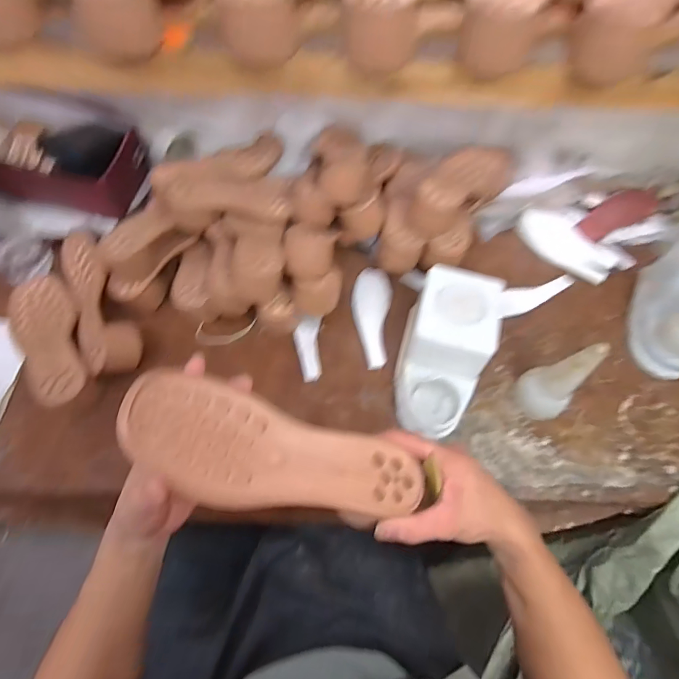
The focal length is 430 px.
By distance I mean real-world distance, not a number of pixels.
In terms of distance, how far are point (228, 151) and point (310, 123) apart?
153 mm

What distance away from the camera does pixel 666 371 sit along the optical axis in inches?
24.01

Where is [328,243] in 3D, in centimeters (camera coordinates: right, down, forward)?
(-1.5, -13.0, 57.8)

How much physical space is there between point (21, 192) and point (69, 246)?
156mm

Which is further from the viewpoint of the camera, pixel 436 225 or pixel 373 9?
pixel 436 225

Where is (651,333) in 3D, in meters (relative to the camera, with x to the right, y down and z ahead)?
(0.458, -0.009, 0.625)

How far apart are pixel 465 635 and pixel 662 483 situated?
22.02 inches

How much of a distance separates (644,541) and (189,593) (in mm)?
646

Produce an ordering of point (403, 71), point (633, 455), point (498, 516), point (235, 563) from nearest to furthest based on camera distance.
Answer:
point (498, 516)
point (403, 71)
point (633, 455)
point (235, 563)

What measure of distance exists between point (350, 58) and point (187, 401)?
1.132ft

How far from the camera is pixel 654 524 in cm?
54.7

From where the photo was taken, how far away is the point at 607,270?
71.1cm

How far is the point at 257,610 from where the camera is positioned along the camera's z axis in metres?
0.566

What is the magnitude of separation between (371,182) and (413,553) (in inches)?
22.13

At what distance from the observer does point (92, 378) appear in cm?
55.1

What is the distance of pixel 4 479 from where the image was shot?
538 millimetres

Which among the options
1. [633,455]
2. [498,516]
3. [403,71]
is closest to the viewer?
[498,516]

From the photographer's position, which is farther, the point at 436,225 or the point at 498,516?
the point at 436,225

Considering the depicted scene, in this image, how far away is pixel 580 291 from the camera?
70.6 cm

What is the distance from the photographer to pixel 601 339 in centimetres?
66.0

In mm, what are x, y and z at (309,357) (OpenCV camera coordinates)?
(-44, 27, 623)

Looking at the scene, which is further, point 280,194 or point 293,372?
point 280,194

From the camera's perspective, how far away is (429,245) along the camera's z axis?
24.32 inches
